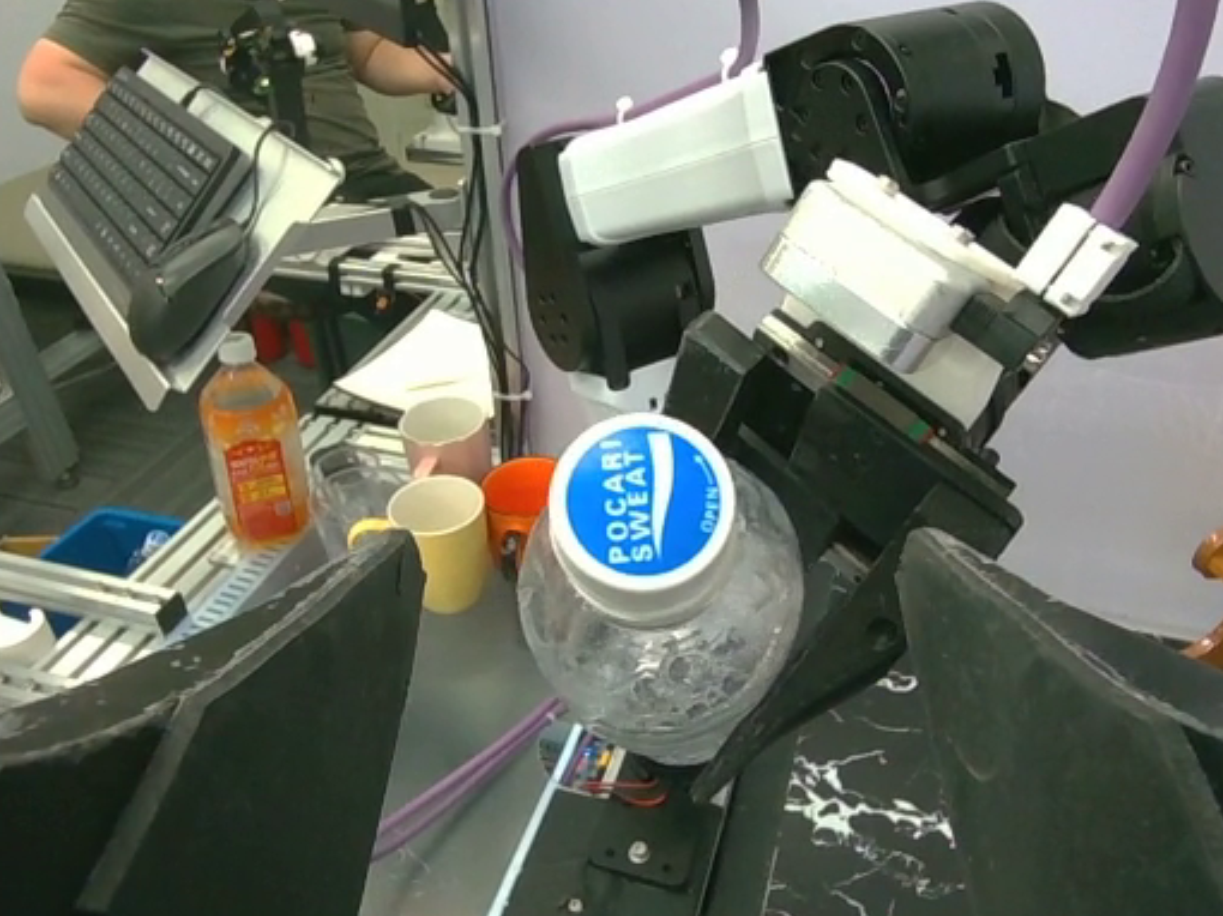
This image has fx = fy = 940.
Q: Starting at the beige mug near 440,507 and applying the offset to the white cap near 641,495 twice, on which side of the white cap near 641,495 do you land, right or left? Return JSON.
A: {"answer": "right"}
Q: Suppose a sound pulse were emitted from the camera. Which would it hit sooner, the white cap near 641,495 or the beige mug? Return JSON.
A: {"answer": "the white cap"}
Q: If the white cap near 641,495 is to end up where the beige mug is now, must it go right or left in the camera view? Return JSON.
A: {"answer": "left"}
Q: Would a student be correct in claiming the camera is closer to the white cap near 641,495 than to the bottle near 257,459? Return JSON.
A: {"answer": "yes"}
